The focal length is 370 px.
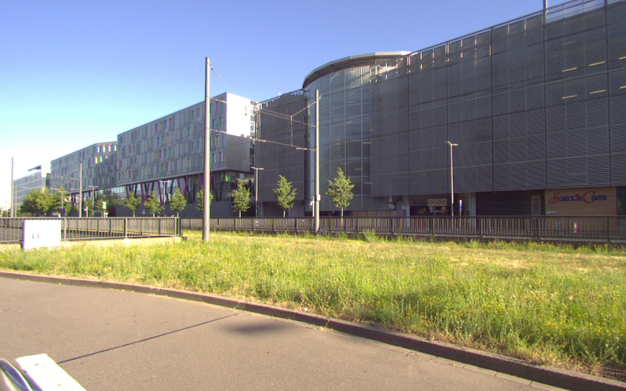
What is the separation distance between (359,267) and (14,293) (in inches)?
297

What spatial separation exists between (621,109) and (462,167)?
51.3 ft

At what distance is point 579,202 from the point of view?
3682 centimetres

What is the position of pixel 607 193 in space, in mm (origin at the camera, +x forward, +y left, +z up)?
(35335, -28752, 195)

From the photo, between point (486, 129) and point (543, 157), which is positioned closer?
point (543, 157)

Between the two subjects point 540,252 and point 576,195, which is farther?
point 576,195

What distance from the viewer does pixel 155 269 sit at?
9344 millimetres

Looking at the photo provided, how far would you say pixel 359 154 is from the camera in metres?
55.1

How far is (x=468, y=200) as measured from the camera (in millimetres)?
47914

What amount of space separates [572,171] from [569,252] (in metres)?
28.3

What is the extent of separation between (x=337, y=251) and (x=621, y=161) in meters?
34.5

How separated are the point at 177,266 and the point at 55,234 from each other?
336 inches

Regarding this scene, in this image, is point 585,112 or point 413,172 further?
point 413,172

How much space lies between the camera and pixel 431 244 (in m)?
18.6

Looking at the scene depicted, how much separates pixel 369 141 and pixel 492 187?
19.0m

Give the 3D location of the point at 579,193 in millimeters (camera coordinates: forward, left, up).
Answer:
(36875, -27106, 152)

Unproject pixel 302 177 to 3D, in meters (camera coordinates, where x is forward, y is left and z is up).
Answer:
(63.16, 1.82, 2.90)

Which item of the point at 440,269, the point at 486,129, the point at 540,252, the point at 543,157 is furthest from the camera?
the point at 486,129

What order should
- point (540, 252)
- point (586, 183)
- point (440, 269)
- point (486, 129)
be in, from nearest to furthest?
point (440, 269) < point (540, 252) < point (586, 183) < point (486, 129)

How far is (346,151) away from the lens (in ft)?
184

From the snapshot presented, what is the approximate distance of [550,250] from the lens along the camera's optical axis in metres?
14.7

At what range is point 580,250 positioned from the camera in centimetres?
1430

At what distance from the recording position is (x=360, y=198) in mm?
54802
